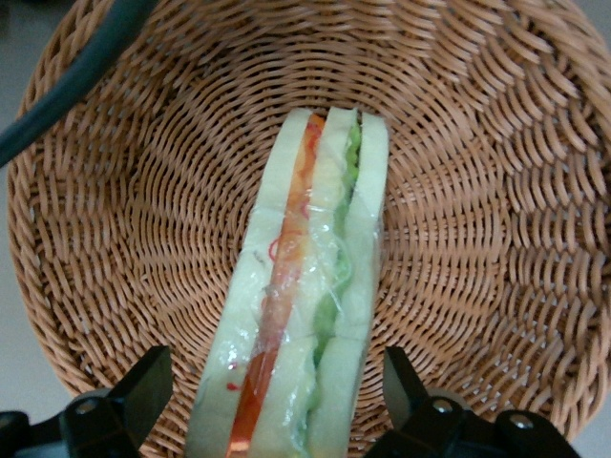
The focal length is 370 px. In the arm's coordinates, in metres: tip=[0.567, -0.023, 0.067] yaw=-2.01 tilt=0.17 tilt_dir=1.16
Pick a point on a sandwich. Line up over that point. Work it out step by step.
Sandwich: pixel (305, 315)
Going straight down, the gripper lands at: (280, 352)
Error right in the picture ≈ 0.018 m
Error up in the picture ≈ 0.034 m
Picture right, in the arm's axes = (cos(yaw), sin(yaw)) = (cos(-2.01), sin(-2.01)) = (-0.425, -0.905)
Picture up, in the arm's axes = (-sin(yaw), cos(yaw)) = (0.905, -0.425)
Move = error right × picture right + error up × picture up = 0.018 × (-0.425, -0.905) + 0.034 × (0.905, -0.425) = (0.023, -0.031) m
Target = tip + move = (0.567, -0.023) + (0.023, -0.031) = (0.590, -0.054) m
Length of the move = √(0.023² + (-0.031)²) = 0.039 m
Lined up to begin with (within 0.02 m)? 0.039 ≥ 0.02, so no
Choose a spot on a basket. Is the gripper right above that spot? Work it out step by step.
Basket: pixel (115, 191)
Going straight down, the gripper lands at: (280, 352)
Error right in the picture ≈ -0.110 m
Error up in the picture ≈ 0.069 m
Picture right, in the arm's axes = (cos(yaw), sin(yaw)) = (cos(-2.01), sin(-2.01)) = (-0.425, -0.905)
Picture up, in the arm's axes = (-sin(yaw), cos(yaw)) = (0.905, -0.425)
Move = error right × picture right + error up × picture up = -0.110 × (-0.425, -0.905) + 0.069 × (0.905, -0.425) = (0.109, 0.070) m
Target = tip + move = (0.567, -0.023) + (0.109, 0.070) = (0.676, 0.047) m
Length of the move = √(0.109² + 0.070²) = 0.130 m
Lined up (within 0.02 m)? 0.130 ≥ 0.02, so no
